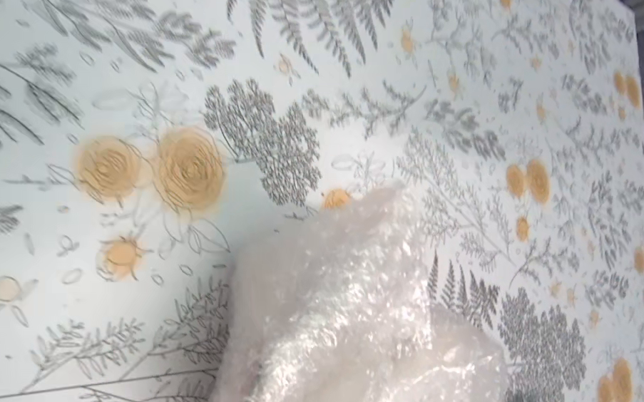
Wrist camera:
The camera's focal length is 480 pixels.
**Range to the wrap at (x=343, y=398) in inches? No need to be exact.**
7

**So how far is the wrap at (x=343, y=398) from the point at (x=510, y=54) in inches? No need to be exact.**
15

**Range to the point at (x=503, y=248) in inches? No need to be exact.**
17

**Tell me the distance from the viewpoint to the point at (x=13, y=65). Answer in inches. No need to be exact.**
7

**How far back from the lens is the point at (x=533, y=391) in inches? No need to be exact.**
17

